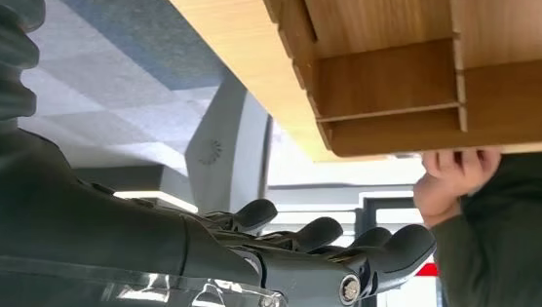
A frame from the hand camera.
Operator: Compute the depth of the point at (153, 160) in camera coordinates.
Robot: Around 129.8 in.
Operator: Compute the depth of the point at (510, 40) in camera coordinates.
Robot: Around 10.1 in.
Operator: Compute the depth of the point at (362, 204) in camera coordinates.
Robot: Around 146.9 in.
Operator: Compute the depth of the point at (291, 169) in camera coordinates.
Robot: Around 128.1 in.
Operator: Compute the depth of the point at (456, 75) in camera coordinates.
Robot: Around 9.3 in.
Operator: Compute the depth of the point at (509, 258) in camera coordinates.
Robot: Around 31.4 in.
